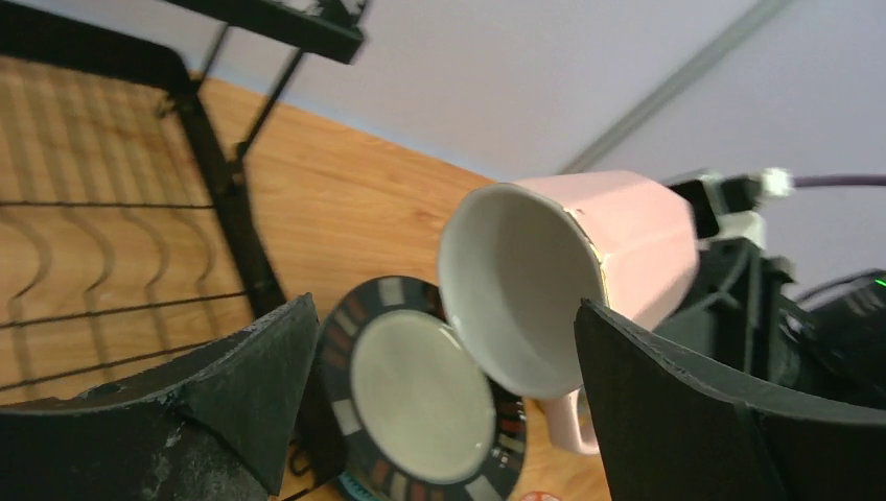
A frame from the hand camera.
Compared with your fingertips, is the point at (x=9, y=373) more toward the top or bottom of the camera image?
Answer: Bottom.
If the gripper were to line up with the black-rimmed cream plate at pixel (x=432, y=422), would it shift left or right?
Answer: Left.
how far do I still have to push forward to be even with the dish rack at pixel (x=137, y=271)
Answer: 13 cm.
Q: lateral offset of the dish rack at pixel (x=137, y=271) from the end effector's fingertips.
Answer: Left 24 cm.
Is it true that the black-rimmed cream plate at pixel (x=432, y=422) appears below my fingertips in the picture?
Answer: Yes.
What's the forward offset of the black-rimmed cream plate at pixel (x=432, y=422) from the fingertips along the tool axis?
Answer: 5 cm.
